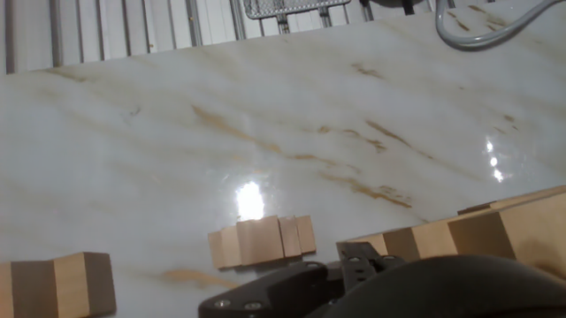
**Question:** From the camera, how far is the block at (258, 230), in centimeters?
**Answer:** 27.7 cm or so.

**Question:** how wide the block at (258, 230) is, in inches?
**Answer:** That'd be about 1.1 in.

